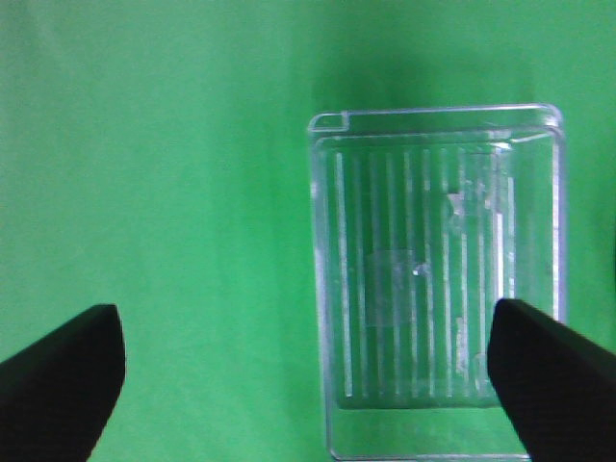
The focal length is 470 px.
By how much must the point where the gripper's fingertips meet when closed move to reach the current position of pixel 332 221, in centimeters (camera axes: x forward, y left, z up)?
(18.4, -1.7, 2.4)

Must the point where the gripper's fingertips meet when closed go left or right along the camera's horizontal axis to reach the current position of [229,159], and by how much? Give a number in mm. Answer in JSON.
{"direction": "left", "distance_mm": 49}

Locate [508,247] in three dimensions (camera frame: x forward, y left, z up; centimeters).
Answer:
(30.6, -13.0, -2.4)

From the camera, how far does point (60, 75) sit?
0.296 metres

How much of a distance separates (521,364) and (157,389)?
0.270 meters

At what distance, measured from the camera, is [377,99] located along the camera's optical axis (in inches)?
11.72

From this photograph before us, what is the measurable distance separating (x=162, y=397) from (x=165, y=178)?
146mm

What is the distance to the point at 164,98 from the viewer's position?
29.7 centimetres

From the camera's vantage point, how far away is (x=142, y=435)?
0.321 m

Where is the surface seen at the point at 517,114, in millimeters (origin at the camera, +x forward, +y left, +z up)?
(298, -131, 60)

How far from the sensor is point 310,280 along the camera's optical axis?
309mm

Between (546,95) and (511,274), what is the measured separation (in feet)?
0.375

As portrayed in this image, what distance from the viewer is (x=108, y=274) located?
0.309 m

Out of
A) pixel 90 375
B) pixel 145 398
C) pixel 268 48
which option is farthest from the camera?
pixel 145 398

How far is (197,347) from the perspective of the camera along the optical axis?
314 mm

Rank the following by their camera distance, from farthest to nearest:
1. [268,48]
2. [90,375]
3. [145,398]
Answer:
[145,398]
[268,48]
[90,375]

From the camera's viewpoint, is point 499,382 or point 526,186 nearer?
point 499,382

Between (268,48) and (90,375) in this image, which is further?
(268,48)

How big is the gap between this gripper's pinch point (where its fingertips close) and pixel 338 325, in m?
0.196

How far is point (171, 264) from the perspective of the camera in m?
0.308

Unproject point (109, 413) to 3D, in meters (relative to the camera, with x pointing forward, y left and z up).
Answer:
(0.110, 0.045, -0.047)

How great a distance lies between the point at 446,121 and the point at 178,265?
193 mm

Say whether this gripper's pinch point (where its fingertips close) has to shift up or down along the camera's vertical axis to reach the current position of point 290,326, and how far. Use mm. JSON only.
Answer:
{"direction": "down", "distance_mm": 45}

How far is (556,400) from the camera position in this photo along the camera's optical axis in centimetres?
9.4

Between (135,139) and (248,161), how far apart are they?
0.237 feet

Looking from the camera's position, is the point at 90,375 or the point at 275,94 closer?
the point at 90,375

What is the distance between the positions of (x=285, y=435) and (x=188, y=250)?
0.140 meters
